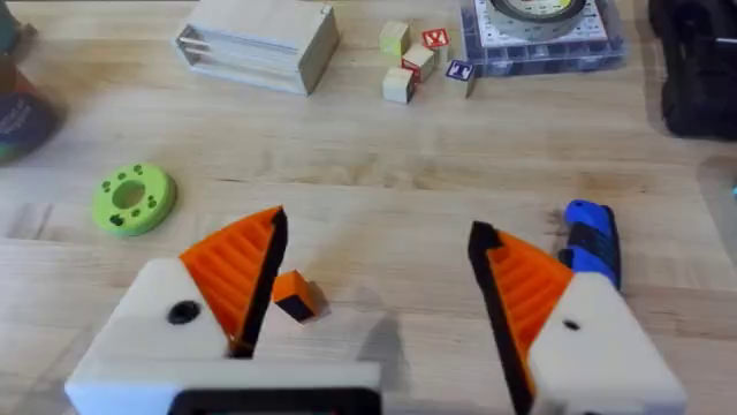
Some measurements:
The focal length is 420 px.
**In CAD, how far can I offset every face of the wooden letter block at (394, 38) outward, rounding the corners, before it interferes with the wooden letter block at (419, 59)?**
2 centimetres

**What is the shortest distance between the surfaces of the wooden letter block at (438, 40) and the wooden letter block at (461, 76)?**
3 centimetres

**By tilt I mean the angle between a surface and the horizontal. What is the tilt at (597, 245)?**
5°

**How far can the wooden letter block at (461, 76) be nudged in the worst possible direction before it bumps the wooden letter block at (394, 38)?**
7 centimetres

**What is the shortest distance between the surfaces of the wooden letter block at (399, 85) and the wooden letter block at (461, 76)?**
4 centimetres

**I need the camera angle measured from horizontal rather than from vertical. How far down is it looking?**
63°

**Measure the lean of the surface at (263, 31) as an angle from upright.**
87°

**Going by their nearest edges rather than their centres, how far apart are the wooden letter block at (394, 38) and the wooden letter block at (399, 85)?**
5 centimetres

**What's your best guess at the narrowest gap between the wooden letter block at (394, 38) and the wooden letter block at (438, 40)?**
2 centimetres

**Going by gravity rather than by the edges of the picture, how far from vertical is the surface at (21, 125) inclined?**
6°

